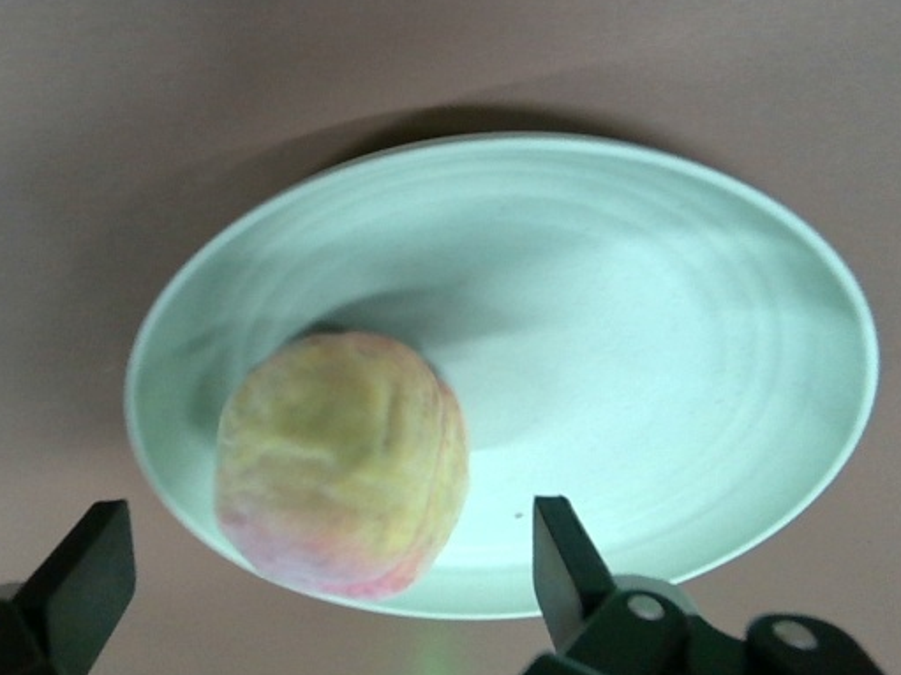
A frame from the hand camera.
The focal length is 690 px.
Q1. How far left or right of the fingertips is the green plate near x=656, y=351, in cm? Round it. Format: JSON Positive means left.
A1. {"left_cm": -10}

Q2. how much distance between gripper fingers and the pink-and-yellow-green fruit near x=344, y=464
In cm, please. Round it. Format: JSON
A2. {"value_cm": 2}

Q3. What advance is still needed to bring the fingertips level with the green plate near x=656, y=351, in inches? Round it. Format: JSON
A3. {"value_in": 2}

